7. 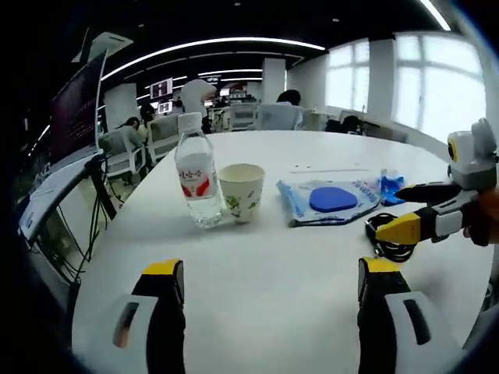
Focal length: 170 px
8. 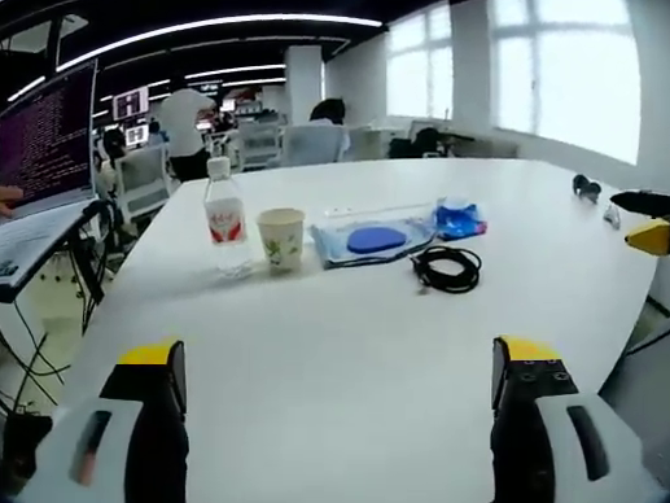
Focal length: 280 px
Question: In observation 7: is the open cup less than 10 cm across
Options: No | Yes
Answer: Yes

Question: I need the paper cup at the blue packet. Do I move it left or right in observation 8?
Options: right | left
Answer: right

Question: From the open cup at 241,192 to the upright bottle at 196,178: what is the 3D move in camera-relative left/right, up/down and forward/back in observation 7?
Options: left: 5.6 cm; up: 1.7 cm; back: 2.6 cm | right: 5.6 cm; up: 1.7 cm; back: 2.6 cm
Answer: left: 5.6 cm; up: 1.7 cm; back: 2.6 cm

